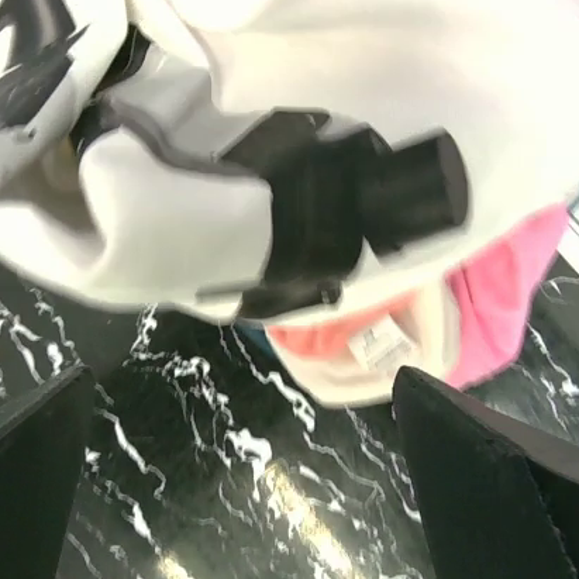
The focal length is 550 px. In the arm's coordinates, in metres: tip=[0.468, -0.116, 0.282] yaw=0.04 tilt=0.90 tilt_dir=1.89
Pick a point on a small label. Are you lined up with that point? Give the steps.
Small label: at (381, 348)
Spot straight below the gripper: (327, 345)
Error right in the image ≈ 0.026 m
Error up in the image ≈ 0.000 m
Image right, in the arm's axes = (cos(yaw), sin(yaw)) = (cos(0.04), sin(0.04)) = (0.999, 0.040)
Image up, in the arm's axes = (-sin(yaw), cos(yaw)) = (-0.040, 0.999)
Move = error right * image right + error up * image up = 0.026 * (0.999, 0.040) + 0.000 * (-0.040, 0.999) = (0.026, 0.001) m
New position = tip + move = (0.468, -0.116) + (0.026, 0.001) = (0.494, -0.115) m
Distance to move = sqrt(0.026^2 + 0.001^2) = 0.026 m
Lined up (within 0.02 m)? 0.026 >= 0.02, so no
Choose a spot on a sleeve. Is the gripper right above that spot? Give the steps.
Sleeve: at (493, 288)
Spot straight below the gripper: (327, 345)
Error right in the image ≈ 0.077 m
Error up in the image ≈ 0.028 m
Image right, in the arm's axes = (cos(yaw), sin(yaw)) = (cos(0.04), sin(0.04)) = (0.999, 0.040)
Image up, in the arm's axes = (-sin(yaw), cos(yaw)) = (-0.040, 0.999)
Move = error right * image right + error up * image up = 0.077 * (0.999, 0.040) + 0.028 * (-0.040, 0.999) = (0.076, 0.031) m
New position = tip + move = (0.468, -0.116) + (0.076, 0.031) = (0.544, -0.085) m
Distance to move = sqrt(0.076^2 + 0.031^2) = 0.082 m
Lined up (within 0.02 m)? 0.082 >= 0.02, so no
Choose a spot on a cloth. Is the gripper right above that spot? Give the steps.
Cloth: at (121, 81)
Spot straight below the gripper: (327, 345)
Error right in the image ≈ -0.059 m
Error up in the image ≈ 0.103 m
Image right, in the arm's axes = (cos(yaw), sin(yaw)) = (cos(0.04), sin(0.04)) = (0.999, 0.040)
Image up, in the arm's axes = (-sin(yaw), cos(yaw)) = (-0.040, 0.999)
Move = error right * image right + error up * image up = -0.059 * (0.999, 0.040) + 0.103 * (-0.040, 0.999) = (-0.063, 0.101) m
New position = tip + move = (0.468, -0.116) + (-0.063, 0.101) = (0.405, -0.015) m
Distance to move = sqrt((-0.063)^2 + 0.101^2) = 0.119 m
Lined up (within 0.02 m)? 0.119 >= 0.02, so no
